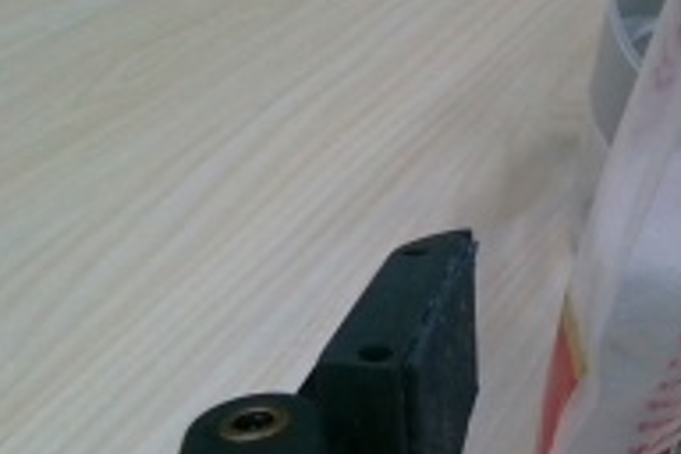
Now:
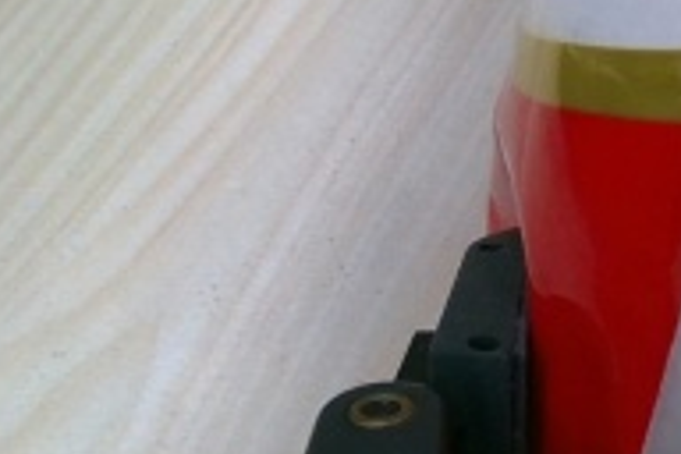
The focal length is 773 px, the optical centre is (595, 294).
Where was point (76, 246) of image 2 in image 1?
out of view
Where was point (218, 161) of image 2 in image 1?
out of view
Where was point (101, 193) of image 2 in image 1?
out of view
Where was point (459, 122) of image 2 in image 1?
out of view
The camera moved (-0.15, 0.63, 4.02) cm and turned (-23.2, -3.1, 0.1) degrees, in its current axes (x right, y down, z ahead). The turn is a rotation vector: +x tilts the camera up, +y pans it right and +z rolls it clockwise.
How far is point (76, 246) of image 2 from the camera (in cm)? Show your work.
In image 1: out of view, so can't triangulate
Depth by eye ≈ 19.2 cm
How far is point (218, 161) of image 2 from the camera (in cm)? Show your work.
In image 1: out of view, so can't triangulate
Depth by eye ≈ 20.2 cm
